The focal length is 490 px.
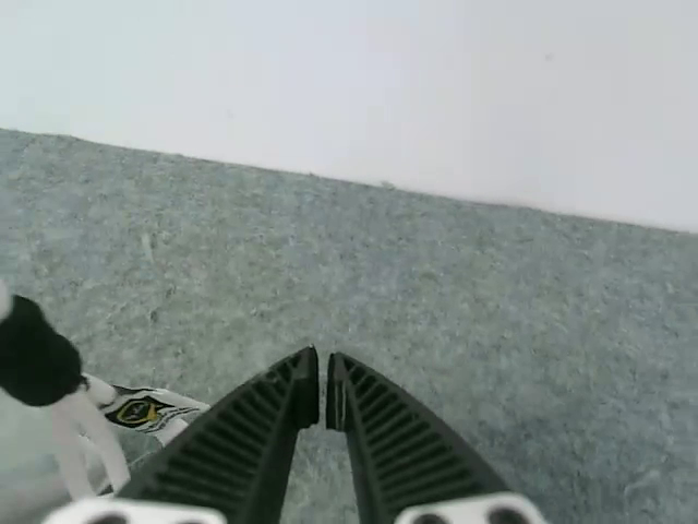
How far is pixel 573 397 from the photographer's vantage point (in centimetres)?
33.4

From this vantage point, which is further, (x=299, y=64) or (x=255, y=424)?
(x=299, y=64)

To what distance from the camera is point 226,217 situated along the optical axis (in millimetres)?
429

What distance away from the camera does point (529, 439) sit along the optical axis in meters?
0.313

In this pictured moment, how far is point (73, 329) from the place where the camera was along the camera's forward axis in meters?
0.346

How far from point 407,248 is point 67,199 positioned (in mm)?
300

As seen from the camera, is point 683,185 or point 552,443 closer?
point 552,443

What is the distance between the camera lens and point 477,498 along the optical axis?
8.0 centimetres

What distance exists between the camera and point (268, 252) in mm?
405

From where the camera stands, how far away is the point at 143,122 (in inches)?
18.66

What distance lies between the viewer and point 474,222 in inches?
17.47

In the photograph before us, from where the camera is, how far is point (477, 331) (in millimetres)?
365

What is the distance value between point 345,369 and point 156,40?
396mm

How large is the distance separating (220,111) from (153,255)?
0.150 meters

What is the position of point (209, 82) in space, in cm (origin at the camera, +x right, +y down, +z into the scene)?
(-13.1, -15.8, 43.2)

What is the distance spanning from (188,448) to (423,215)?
0.375 metres

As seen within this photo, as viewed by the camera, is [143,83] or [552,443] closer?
[552,443]

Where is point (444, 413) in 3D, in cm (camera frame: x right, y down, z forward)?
(5.5, 9.8, 32.1)

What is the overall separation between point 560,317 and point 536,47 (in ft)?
0.670

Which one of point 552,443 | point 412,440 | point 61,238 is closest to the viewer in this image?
point 412,440

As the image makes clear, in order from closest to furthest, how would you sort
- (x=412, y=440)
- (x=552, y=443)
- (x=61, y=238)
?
1. (x=412, y=440)
2. (x=552, y=443)
3. (x=61, y=238)

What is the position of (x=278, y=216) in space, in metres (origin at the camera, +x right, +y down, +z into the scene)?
(-0.071, -0.041, 0.433)

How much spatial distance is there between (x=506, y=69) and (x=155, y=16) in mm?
282
